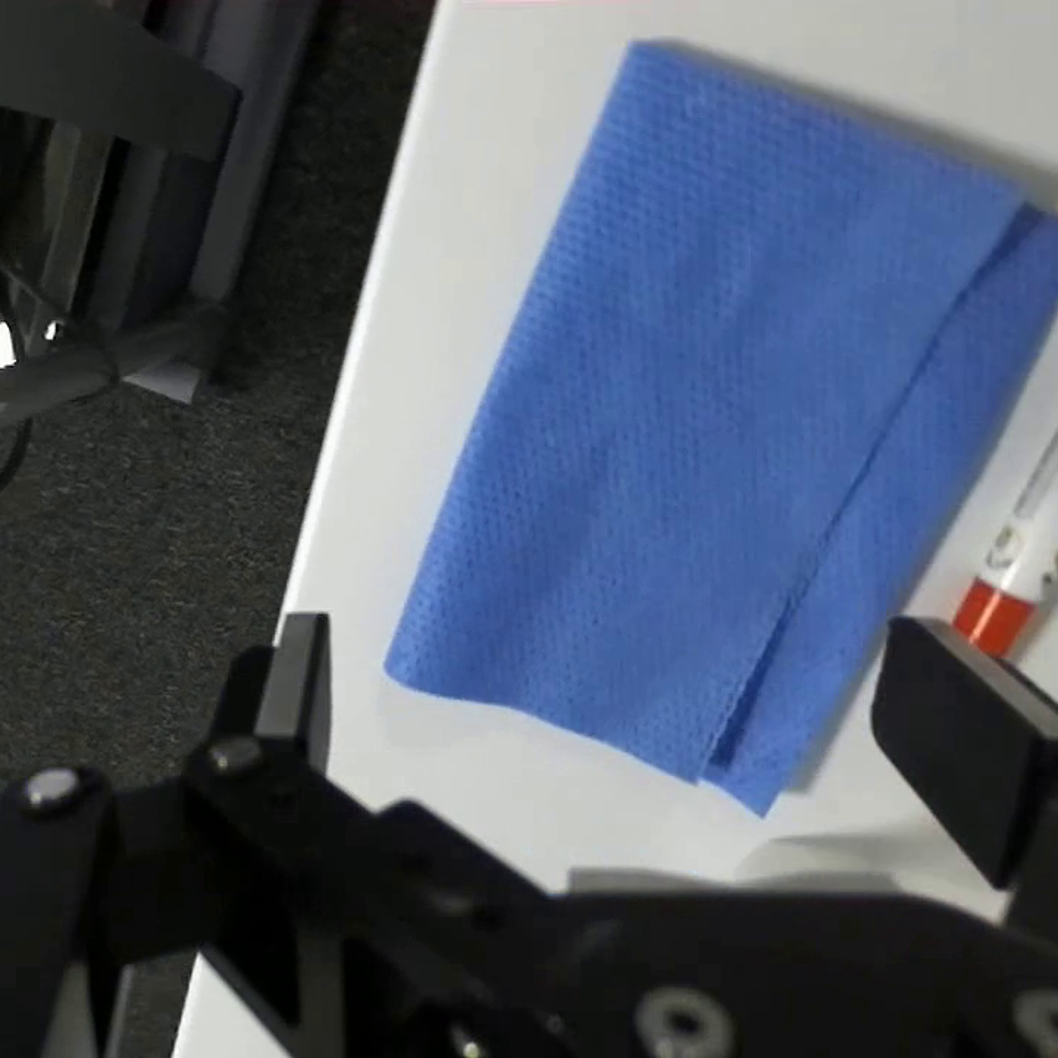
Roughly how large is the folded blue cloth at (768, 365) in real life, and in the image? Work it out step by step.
Actual size ≈ 19.1 cm
Edge pixels: (610, 745), (870, 124)
Size in pixels = √((870 − 610)² + (745 − 124)²) = 673 px
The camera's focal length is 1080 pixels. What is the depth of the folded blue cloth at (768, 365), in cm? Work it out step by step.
Distance from the camera = focal length × actual size / size in pixels = 1080 × 19.1 / 673 = 30.7 cm
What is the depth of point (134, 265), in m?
1.09
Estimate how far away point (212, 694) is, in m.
1.42
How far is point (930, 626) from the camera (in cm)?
15.5
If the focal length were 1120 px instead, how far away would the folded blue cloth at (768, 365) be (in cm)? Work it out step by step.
Distance from the camera = focal length × actual size / size in pixels = 1120 × 19.1 / 673 = 31.8 cm
